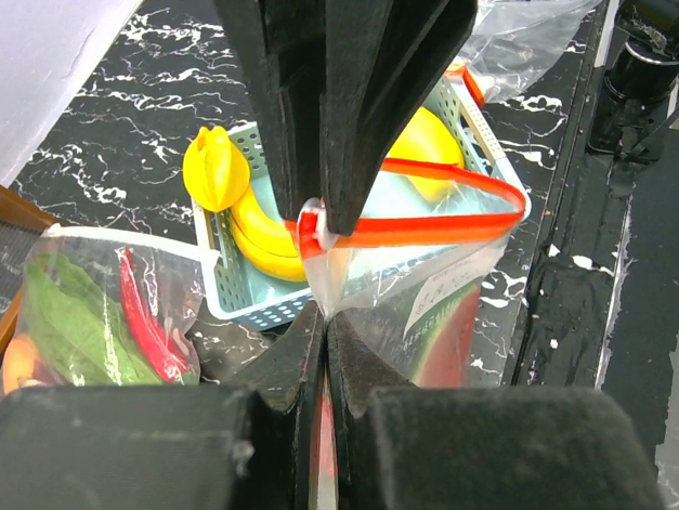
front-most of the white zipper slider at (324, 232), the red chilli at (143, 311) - The white zipper slider
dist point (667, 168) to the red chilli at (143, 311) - 56.2cm
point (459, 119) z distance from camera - 44.5cm
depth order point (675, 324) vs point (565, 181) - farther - Point (565, 181)
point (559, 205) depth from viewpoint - 45.1cm
